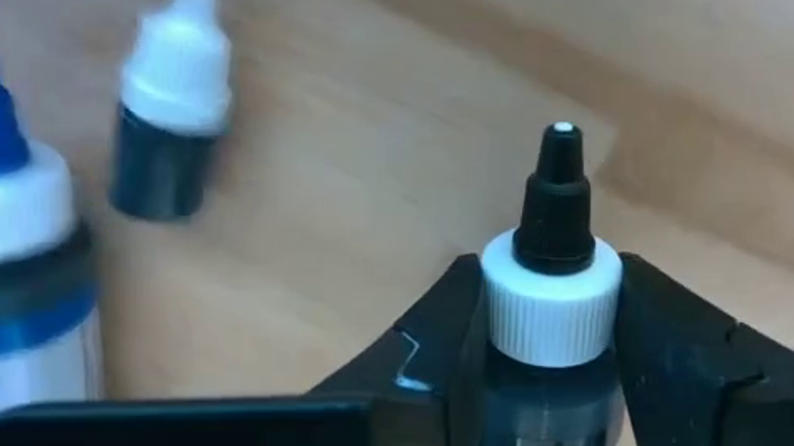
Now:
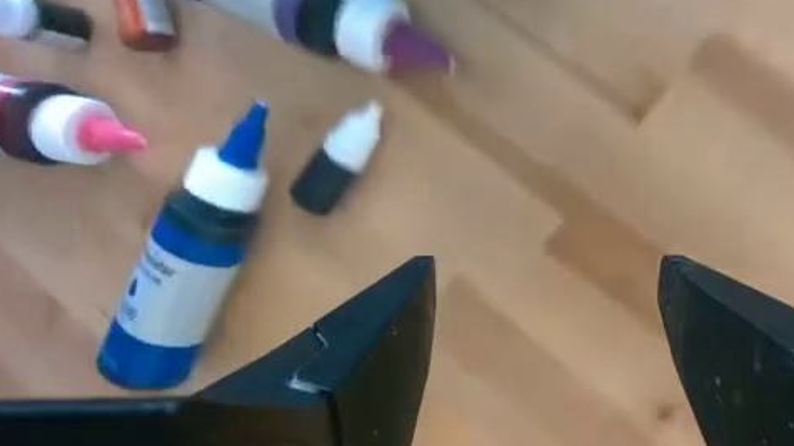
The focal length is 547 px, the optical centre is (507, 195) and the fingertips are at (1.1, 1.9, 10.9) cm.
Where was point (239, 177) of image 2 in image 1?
[4, 191]
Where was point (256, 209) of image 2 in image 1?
[72, 223]
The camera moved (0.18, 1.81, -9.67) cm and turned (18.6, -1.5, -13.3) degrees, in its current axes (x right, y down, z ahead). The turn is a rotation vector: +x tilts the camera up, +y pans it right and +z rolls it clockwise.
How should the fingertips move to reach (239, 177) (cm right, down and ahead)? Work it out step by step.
Match in image 1: (4, 191)
Lens distortion: small
With the camera's turn undone = (4, 191) rotated by (-18.6, 1.5, 13.3) degrees = (16, 254)
Disparity in x = 16 - 239 = -223 px
Pixels from centre = 16 - 507 = -491 px
Depth = (focal length × move right - pixels from centre × move ahead) / disparity = (547 × 0.18 - (-491) × (-9.67)) / (-223) = (98.46 - 4747.97) / (-223) = -4649.51 / (-223) = 20.8 cm
Right of the camera = (x - centre x) × depth / focal length = (239 - 507) × 20.8 / 547 = -10.2 cm
Down from the camera = (y - centre y) × depth / focal length = (177 - 195) × 20.8 / 547 = -0.7 cm
From the fingertips = (right, down, depth) - fingertips = (-10.2, -0.7, 20.8) - (1.1, 1.9, 10.9) = (-11.3, -2.6, 9.9) cm
If I closed now, would that point be between the fingertips? no
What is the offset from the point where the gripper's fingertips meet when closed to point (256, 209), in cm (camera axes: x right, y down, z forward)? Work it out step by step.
Match in image 1: (72, 223)
Lens distortion: small
With the camera's turn undone = (72, 223) rotated by (-18.6, 1.5, 13.3) degrees = (63, 301)
Disparity in x = 63 - 256 = -193 px
Pixels from centre = 63 - 507 = -444 px
Depth = (focal length × move right - pixels from centre × move ahead) / disparity = (547 × 0.18 - (-444) × (-9.67)) / (-193) = (98.46 - 4293.48) / (-193) = -4195.02 / (-193) = 21.7 cm
Right of the camera = (x - centre x) × depth / focal length = (256 - 507) × 21.7 / 547 = -10.0 cm
Down from the camera = (y - centre y) × depth / focal length = (209 - 195) × 21.7 / 547 = 0.6 cm
From the fingertips = (right, down, depth) - fingertips = (-10.0, 0.6, 21.7) - (1.1, 1.9, 10.9) = (-11.1, -1.3, 10.8) cm
If I closed now, would that point be between the fingertips? no
